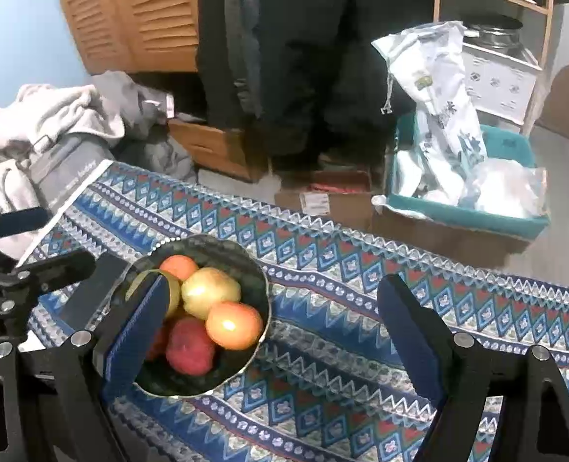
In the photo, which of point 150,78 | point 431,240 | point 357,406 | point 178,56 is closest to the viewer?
point 357,406

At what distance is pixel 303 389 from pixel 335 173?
0.67 m

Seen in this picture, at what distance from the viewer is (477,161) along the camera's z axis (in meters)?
0.52

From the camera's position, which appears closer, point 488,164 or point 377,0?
point 377,0

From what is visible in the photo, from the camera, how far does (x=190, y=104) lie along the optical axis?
101.9cm

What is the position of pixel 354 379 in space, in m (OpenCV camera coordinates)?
(0.086, 0.184, 0.333)

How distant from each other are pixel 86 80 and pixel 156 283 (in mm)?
1341

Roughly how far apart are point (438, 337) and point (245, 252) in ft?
1.13

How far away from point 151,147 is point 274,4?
2.244ft

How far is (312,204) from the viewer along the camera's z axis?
0.81 m

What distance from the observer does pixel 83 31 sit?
76.1cm

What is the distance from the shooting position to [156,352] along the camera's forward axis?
0.34 meters

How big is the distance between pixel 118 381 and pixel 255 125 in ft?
2.35

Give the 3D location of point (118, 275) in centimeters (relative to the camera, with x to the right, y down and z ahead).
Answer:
(-28.2, 8.3, 45.9)

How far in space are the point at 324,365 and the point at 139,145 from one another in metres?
0.88

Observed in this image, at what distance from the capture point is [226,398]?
1.073 ft

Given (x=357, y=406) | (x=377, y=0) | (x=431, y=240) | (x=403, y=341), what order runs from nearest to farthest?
(x=403, y=341), (x=357, y=406), (x=377, y=0), (x=431, y=240)

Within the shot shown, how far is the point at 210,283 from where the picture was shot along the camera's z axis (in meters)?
0.37

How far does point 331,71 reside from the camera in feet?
1.84

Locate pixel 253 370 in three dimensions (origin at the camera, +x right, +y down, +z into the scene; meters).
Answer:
(-0.035, 0.168, 0.333)

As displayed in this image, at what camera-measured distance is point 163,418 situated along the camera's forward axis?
310 millimetres

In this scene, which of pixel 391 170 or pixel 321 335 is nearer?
pixel 321 335

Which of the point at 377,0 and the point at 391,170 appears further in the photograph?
the point at 391,170
